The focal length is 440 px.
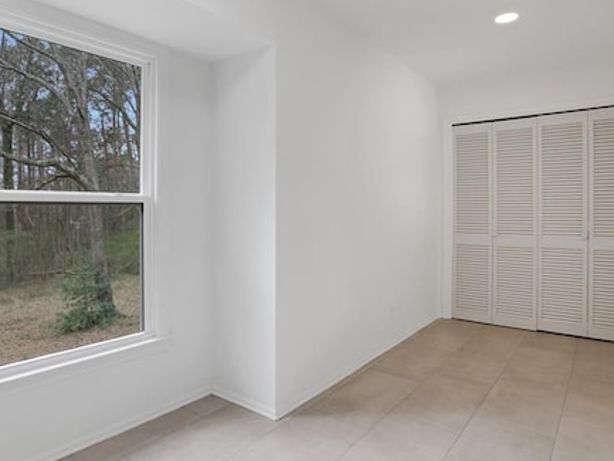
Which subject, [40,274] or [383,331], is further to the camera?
[383,331]

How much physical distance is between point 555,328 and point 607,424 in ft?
6.73

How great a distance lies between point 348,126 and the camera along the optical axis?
3.33m

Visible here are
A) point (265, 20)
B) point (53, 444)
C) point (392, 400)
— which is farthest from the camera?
point (392, 400)

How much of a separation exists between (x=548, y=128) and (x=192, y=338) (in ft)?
12.8

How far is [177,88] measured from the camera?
265cm

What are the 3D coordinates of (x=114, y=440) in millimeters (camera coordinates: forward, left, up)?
(2291, 1028, -1113)

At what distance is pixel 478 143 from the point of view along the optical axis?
4.90 m

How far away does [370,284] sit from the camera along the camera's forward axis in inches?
147

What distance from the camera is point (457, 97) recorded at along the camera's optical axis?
4947 millimetres

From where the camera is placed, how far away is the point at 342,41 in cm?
323

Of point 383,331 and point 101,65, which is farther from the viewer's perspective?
point 383,331

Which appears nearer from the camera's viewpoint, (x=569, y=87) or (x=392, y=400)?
(x=392, y=400)

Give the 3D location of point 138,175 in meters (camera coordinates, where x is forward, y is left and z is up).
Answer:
(2.54, 1.01, 0.33)

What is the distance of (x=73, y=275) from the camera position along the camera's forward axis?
89.0 inches

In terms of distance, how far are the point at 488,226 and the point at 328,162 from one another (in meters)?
2.54

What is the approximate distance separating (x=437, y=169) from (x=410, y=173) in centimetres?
74

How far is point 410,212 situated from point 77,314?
3149 millimetres

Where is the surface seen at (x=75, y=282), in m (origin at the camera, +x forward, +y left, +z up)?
(2.28, 1.25, -0.28)

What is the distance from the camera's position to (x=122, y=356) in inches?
93.9

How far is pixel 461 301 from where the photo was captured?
200 inches

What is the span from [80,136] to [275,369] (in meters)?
1.74

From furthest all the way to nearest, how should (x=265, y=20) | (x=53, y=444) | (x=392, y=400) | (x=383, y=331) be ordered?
(x=383, y=331)
(x=392, y=400)
(x=265, y=20)
(x=53, y=444)
